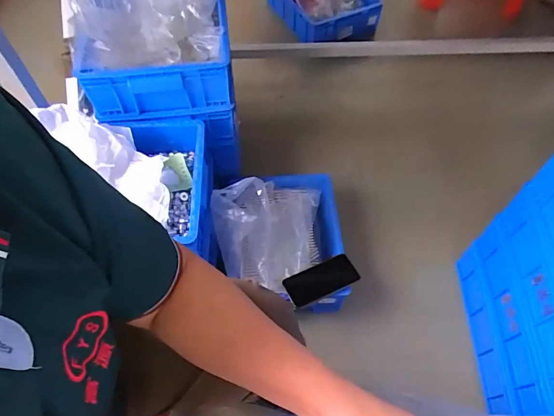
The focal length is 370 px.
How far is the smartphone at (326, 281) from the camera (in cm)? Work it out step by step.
Edges: (288, 296), (354, 266)
True size parallel to the image plane ≈ 15.6 cm
Size in pixels = √((354 − 288)² + (296 − 266)²) = 72 px
Distance from the camera = focal length × true size / size in pixels = 370 × 15.6 / 72 = 80.2 cm
